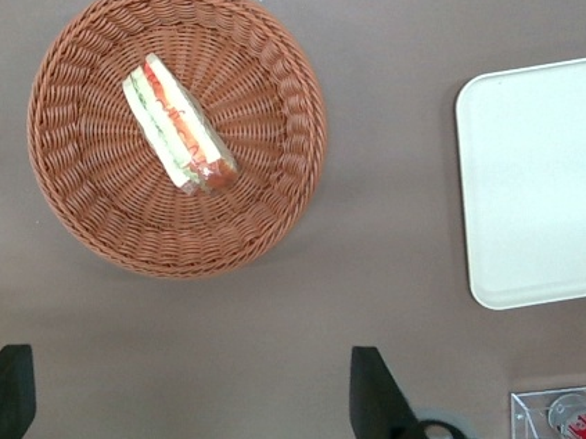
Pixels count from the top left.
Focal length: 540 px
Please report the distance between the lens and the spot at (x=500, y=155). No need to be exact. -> Roughly 0.60 m
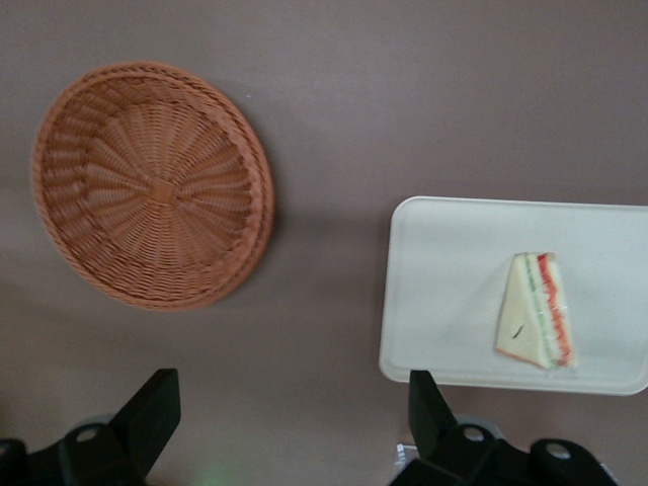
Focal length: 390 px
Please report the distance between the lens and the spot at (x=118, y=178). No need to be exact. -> Roughly 0.50 m
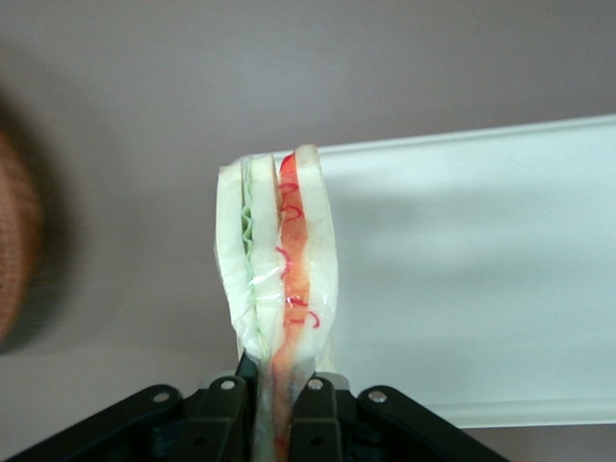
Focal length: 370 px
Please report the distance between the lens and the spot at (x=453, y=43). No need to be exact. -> Roughly 0.27 m
